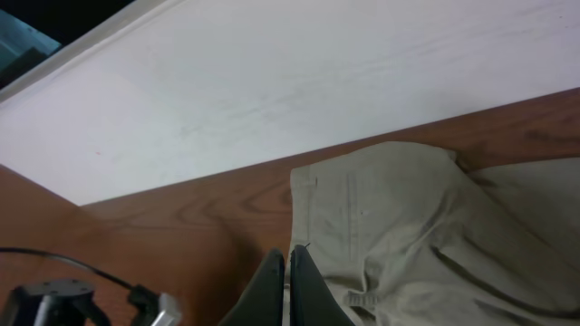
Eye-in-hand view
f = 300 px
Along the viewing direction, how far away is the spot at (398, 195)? The spot at (398, 195) sits about 46.3 centimetres away.
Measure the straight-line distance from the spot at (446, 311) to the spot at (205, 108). About 49.8 centimetres.
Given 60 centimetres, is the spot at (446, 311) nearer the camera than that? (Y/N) Y
